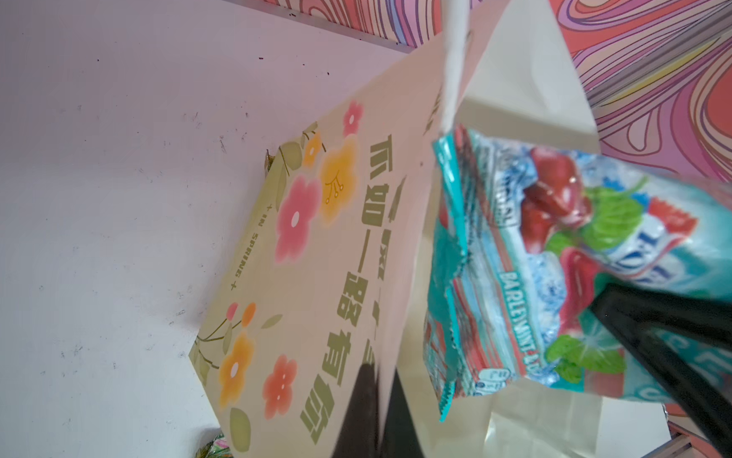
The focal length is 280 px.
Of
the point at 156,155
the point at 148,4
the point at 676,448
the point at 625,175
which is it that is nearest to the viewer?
the point at 625,175

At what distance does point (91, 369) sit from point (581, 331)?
38.1 cm

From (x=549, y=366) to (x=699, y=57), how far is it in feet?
2.744

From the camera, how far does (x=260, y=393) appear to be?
15.4cm

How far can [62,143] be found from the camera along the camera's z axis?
0.292m

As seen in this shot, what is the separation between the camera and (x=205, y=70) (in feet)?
1.191

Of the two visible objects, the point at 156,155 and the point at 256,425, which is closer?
the point at 256,425

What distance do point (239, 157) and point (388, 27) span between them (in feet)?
1.164

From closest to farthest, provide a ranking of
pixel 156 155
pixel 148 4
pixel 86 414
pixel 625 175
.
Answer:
pixel 625 175
pixel 86 414
pixel 156 155
pixel 148 4

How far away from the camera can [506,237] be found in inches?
3.14

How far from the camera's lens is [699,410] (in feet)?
0.301

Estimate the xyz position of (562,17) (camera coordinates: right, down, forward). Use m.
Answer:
(0.369, -0.370, 0.511)

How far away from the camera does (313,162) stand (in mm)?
202

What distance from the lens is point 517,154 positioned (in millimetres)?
74

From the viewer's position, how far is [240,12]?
1.310 feet

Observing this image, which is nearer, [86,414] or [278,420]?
[278,420]

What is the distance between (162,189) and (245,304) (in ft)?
0.661

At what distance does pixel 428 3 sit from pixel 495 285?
53.4 cm

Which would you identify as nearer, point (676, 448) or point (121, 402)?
point (121, 402)

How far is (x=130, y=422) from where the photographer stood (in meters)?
0.268

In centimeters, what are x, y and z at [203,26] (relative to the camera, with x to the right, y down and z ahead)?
(-21.6, -25.3, 37.4)

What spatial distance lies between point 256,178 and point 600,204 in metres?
0.351

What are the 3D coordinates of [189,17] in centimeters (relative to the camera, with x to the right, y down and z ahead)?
(-23.3, -26.2, 37.1)
